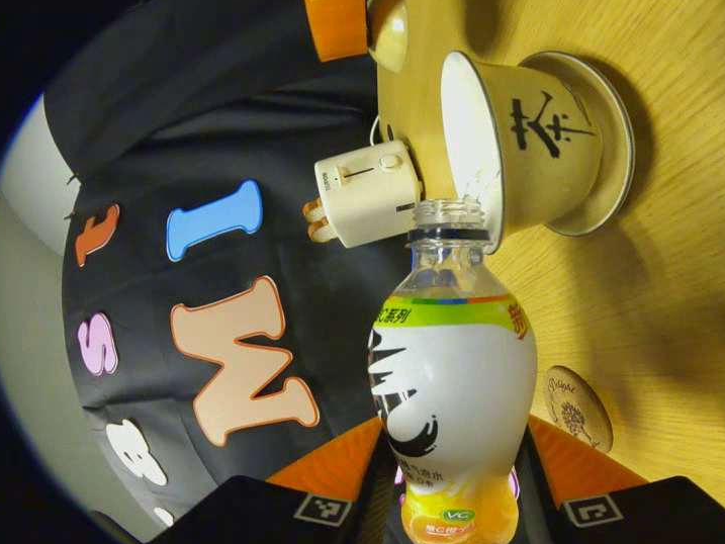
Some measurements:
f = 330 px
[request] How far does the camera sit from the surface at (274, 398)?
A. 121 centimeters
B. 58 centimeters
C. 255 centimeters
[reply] B.
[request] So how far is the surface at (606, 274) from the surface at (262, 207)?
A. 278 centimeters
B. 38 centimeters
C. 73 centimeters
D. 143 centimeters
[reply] C.
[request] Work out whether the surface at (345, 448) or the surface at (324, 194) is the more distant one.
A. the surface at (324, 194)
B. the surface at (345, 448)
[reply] A.
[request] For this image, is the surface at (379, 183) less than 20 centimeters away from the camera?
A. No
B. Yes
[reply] A.
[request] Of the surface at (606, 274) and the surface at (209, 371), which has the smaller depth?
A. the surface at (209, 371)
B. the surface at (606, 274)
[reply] B.
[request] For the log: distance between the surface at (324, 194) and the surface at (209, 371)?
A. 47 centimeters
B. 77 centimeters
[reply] A.
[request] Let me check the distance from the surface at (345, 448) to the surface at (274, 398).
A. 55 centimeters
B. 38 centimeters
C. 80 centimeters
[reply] A.
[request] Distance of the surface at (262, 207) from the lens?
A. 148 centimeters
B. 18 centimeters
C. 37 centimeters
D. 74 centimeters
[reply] D.
